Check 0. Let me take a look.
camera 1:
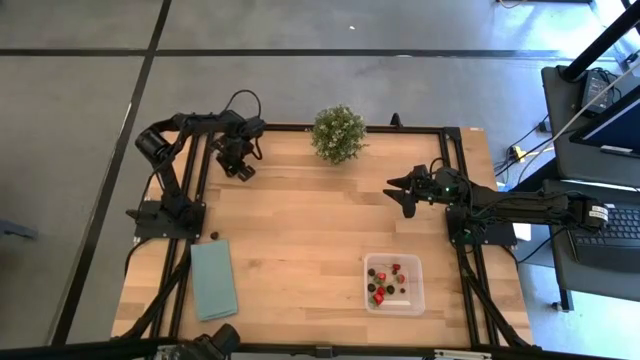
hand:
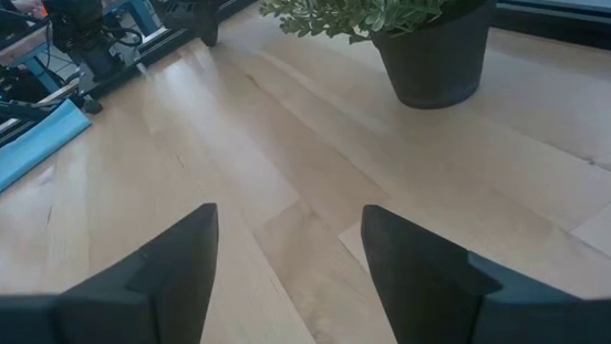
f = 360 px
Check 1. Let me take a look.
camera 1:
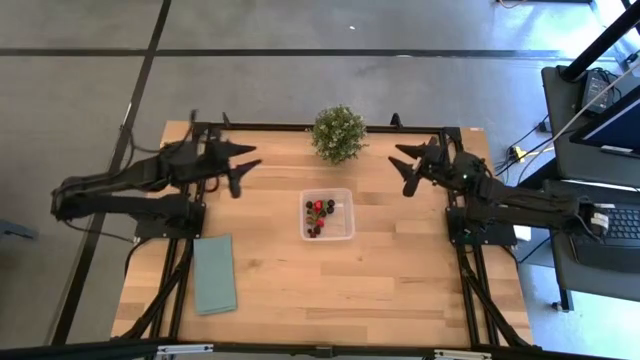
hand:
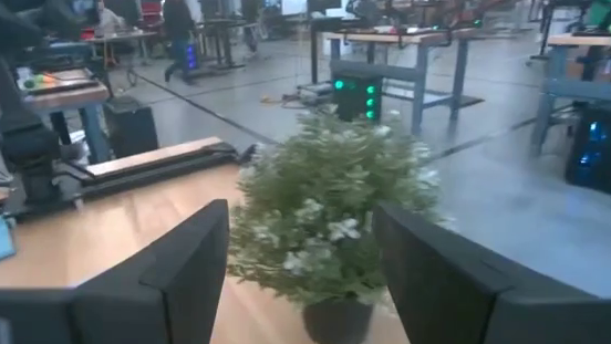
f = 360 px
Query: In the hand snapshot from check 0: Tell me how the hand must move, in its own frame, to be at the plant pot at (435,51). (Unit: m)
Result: 0.106 right, 0.042 up, 0.153 forward
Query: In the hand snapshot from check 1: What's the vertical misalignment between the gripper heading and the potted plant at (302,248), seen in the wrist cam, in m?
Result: 0.093 down
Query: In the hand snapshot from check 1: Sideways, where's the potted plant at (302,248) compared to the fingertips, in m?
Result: 0.020 right
